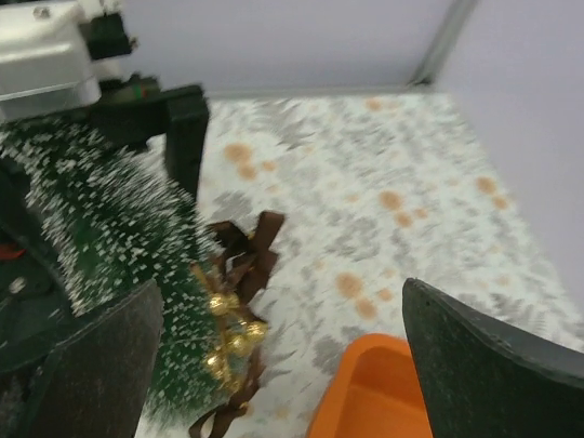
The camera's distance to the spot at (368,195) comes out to 71.1 centimeters.
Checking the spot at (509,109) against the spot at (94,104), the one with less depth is the spot at (94,104).
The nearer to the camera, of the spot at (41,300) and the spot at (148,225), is the spot at (148,225).
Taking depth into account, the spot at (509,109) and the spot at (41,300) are 79.3 centimeters apart.
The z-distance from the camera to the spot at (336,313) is 58.4 centimeters.
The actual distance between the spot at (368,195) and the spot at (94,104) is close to 55.2 centimeters.
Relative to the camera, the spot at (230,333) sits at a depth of 26.8 centimeters.
